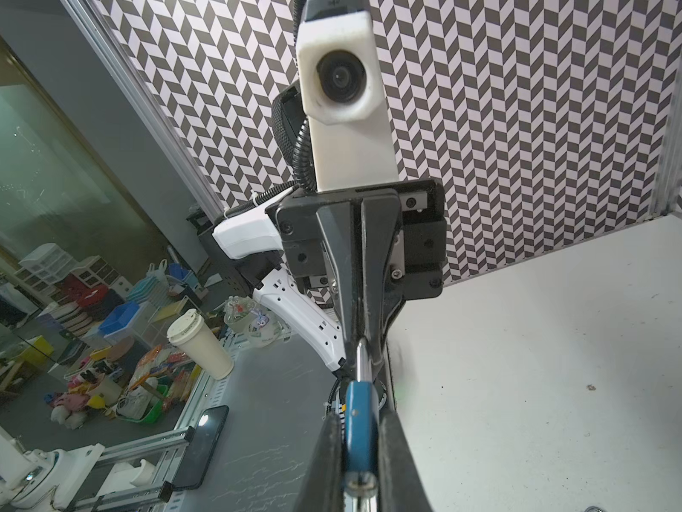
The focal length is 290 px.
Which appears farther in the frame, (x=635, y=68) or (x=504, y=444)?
(x=635, y=68)

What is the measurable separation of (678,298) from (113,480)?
4.068 ft

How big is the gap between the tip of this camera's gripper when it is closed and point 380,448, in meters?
0.024

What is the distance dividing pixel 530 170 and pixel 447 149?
0.195m

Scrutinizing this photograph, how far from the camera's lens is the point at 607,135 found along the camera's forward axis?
0.582 m

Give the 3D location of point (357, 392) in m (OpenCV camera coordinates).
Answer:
(0.005, 0.040, 0.085)

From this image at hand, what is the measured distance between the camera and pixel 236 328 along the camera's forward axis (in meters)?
0.951

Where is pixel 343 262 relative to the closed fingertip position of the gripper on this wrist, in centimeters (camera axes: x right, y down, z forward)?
(-0.1, -5.2, 3.7)

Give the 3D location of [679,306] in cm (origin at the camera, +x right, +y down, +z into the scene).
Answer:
(60.3, 8.2, 47.2)

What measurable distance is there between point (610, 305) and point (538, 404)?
256mm

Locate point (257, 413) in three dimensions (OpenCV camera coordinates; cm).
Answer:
(-19.4, 34.7, 65.5)

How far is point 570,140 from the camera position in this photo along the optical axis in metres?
0.589

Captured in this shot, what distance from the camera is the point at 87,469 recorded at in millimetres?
692

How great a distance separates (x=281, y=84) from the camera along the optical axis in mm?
571

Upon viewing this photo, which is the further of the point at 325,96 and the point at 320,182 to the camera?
the point at 320,182

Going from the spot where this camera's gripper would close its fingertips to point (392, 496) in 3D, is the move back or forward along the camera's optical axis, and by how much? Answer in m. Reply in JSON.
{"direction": "back", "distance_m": 0.037}

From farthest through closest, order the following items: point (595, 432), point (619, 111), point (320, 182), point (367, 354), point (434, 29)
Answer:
point (619, 111), point (434, 29), point (595, 432), point (320, 182), point (367, 354)

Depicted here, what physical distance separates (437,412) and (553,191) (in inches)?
21.08

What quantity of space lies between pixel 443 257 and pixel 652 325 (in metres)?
0.572

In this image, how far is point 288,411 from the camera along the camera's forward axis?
62.4cm

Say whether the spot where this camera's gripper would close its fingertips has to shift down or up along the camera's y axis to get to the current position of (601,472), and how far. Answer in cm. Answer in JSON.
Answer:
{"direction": "down", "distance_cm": 21.9}

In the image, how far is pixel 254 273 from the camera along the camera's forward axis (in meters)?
0.479

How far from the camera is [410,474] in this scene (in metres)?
0.060

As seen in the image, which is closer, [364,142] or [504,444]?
[364,142]

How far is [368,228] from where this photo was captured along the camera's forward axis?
0.136 meters

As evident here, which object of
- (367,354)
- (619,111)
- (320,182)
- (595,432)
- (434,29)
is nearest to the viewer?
(367,354)

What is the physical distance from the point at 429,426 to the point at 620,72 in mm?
715
